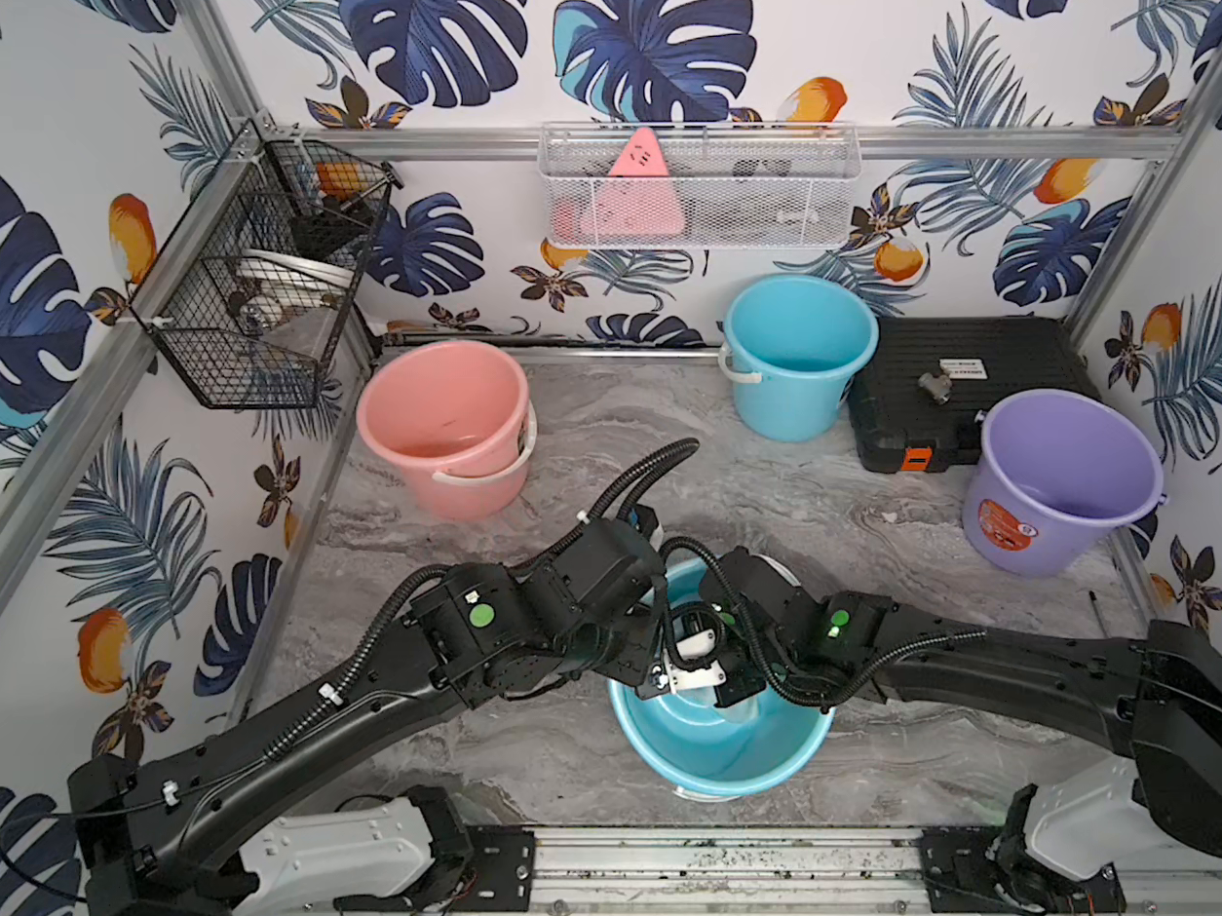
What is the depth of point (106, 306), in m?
0.708
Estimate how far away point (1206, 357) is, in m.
0.920
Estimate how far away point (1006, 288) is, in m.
1.171
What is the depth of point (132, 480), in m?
0.746
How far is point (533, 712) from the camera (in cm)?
87.3
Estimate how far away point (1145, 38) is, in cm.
86.9
